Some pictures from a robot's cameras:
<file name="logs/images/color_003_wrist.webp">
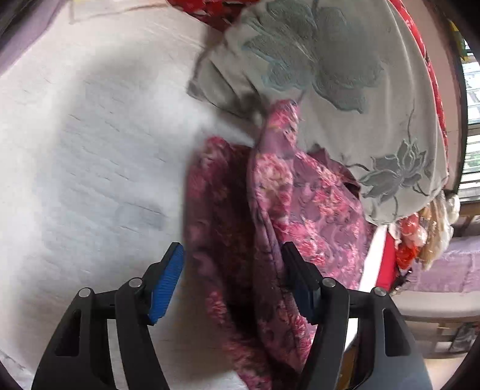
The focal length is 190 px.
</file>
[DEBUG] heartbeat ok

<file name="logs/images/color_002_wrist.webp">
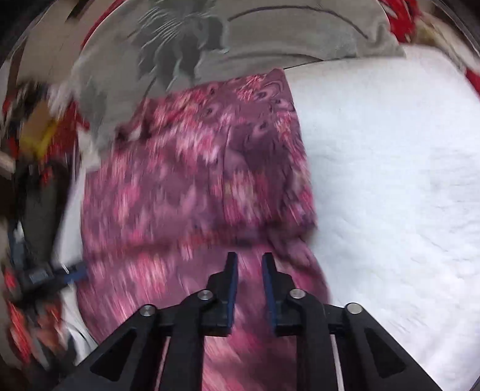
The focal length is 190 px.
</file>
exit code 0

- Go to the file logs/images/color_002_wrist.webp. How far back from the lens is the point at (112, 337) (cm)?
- ~4.6 centimetres
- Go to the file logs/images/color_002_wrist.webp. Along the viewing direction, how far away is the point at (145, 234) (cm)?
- ~19.7 centimetres
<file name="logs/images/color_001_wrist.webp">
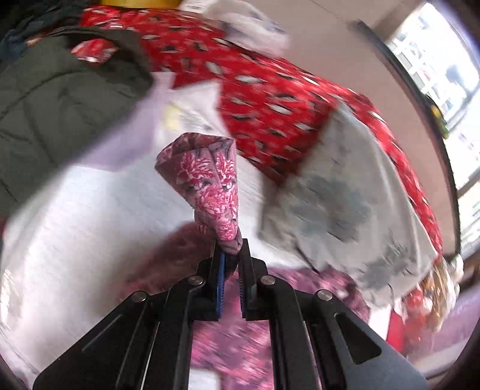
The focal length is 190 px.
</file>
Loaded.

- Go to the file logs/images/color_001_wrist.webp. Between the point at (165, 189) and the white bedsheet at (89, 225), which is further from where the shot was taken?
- the point at (165, 189)
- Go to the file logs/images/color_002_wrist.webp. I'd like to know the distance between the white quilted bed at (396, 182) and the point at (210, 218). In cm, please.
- ~16.8 centimetres
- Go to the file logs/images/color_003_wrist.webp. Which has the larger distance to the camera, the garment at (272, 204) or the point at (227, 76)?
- the point at (227, 76)
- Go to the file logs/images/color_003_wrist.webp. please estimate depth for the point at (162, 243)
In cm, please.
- ~15.4 centimetres
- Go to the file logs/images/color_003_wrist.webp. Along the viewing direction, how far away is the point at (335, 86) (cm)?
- ~15.0 centimetres
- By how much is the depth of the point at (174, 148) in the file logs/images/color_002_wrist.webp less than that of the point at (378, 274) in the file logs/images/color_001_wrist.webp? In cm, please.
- 6.9 centimetres
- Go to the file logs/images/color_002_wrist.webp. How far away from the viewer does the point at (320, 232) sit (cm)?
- ~13.9 centimetres
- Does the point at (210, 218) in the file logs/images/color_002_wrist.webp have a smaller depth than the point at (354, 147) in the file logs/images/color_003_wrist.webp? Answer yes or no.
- yes
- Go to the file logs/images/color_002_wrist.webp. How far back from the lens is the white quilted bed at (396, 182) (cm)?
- ~11.8 centimetres
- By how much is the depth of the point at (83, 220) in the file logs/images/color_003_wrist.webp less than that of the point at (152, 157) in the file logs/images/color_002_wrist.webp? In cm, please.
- 11.9 centimetres
